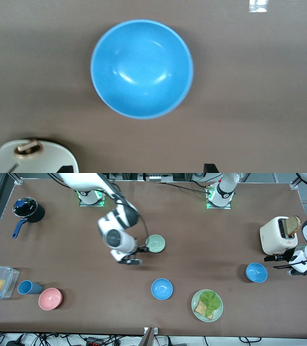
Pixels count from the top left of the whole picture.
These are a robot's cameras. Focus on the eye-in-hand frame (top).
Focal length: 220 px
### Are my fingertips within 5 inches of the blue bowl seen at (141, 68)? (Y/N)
N

